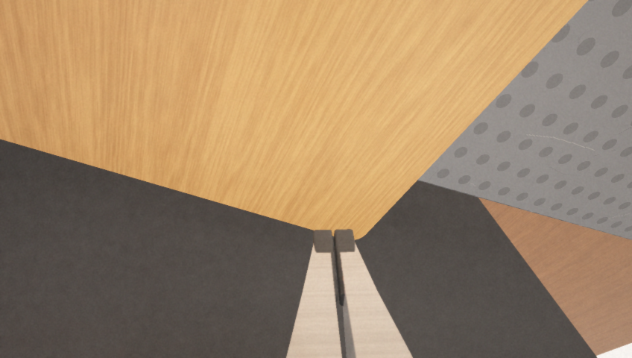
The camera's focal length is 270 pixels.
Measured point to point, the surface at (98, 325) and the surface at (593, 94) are 0.456 metres apart.
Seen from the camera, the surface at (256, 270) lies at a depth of 0.375 metres.
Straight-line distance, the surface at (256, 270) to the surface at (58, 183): 0.294 metres.
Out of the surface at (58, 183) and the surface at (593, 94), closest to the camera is the surface at (593, 94).
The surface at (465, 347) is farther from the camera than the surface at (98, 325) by 0.129 metres.
